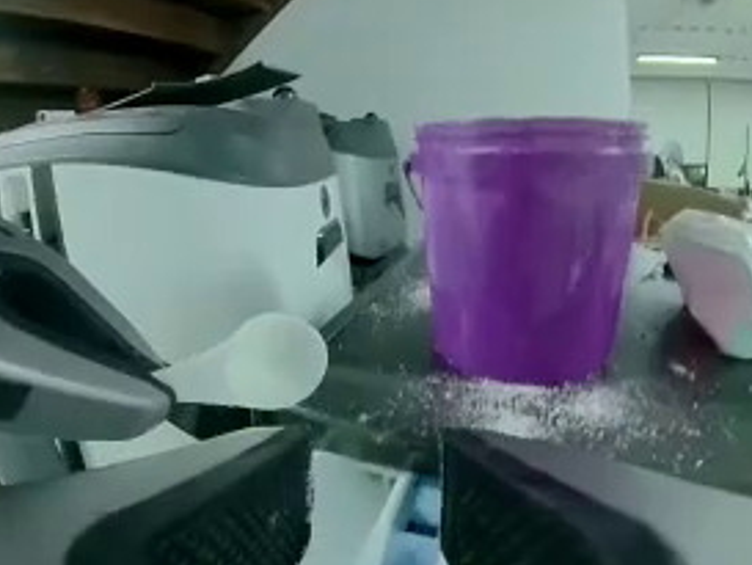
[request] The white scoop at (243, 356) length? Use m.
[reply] That's around 0.06 m.
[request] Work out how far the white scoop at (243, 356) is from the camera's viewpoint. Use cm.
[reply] Roughly 17 cm.
